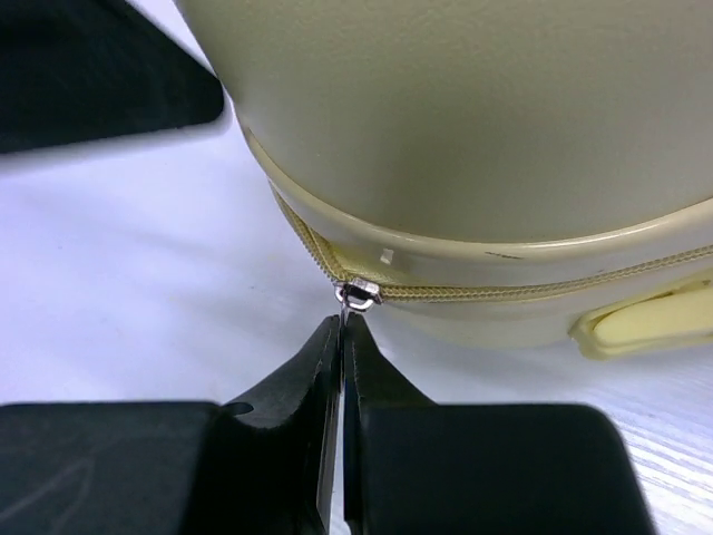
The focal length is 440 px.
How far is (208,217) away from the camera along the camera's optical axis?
30.3cm

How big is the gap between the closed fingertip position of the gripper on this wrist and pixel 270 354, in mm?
112

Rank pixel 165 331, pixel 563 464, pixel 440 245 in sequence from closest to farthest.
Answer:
pixel 563 464 → pixel 440 245 → pixel 165 331

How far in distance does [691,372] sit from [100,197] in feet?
1.273

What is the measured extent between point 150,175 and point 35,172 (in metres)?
0.122

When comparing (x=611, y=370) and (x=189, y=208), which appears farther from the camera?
(x=189, y=208)

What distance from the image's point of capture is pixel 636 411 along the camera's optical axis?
18.9 centimetres

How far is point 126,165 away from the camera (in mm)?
347

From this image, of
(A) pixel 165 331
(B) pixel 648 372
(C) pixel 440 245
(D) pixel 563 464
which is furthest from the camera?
(A) pixel 165 331

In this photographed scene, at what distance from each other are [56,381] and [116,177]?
157mm

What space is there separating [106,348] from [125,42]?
24.4 centimetres

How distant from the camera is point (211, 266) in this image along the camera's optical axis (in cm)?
28.5

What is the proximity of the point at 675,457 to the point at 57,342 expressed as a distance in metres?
0.351

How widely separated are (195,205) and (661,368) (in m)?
0.289

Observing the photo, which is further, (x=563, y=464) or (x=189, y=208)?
(x=189, y=208)

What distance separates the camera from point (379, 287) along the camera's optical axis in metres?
0.121

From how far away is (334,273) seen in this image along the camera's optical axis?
123 mm

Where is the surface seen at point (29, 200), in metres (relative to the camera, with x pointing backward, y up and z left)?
(-0.359, 0.057, 0.264)

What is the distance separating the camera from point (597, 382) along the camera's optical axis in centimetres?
19.9

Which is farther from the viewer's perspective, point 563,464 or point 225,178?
point 225,178

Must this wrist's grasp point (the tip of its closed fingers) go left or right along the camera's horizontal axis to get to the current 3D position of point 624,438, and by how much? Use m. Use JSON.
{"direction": "right", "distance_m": 0.025}

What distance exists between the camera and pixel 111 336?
283mm

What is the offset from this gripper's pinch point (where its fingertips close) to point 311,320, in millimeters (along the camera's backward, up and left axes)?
(-101, -10, 18)

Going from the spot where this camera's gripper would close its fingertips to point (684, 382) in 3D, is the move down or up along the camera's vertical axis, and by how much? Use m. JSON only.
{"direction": "down", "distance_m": 0.031}

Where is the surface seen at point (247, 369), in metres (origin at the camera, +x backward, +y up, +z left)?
(-0.249, -0.056, 0.059)

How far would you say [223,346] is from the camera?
0.259 metres

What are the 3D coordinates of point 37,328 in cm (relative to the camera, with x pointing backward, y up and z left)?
(-30.2, -4.1, 21.6)
